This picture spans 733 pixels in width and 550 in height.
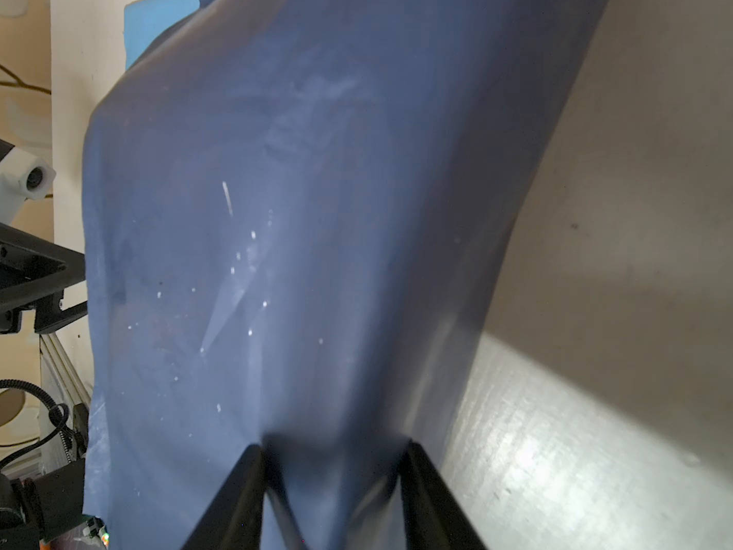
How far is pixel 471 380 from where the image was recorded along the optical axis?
0.434 ft

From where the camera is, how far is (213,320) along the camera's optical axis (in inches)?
3.34

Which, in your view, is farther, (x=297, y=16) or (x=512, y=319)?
(x=512, y=319)

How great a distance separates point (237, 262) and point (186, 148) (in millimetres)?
29

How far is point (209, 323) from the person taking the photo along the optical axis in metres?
0.086

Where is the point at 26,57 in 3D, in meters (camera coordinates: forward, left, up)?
(0.409, 0.456, 0.272)

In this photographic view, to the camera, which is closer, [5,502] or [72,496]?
[5,502]

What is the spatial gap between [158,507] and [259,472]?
6.7 centimetres

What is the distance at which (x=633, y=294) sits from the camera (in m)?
0.106

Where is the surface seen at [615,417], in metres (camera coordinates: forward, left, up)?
(0.111, -0.072, -0.039)

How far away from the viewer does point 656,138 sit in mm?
99

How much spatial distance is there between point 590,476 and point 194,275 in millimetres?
130

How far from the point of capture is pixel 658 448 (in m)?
0.107

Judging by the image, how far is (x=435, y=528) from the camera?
0.067m

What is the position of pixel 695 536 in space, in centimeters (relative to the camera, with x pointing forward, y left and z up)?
(10.6, -8.7, -6.6)

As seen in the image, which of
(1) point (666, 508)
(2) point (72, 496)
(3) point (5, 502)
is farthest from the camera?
(2) point (72, 496)

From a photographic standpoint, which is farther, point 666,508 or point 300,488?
point 666,508

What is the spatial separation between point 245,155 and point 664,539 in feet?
0.483

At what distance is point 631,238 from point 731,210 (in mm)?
19

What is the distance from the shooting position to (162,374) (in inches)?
4.10

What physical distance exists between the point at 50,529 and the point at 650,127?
21.72 inches

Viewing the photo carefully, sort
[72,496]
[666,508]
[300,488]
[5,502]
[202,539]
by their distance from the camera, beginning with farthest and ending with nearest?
[72,496]
[5,502]
[666,508]
[300,488]
[202,539]

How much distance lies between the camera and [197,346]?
91mm
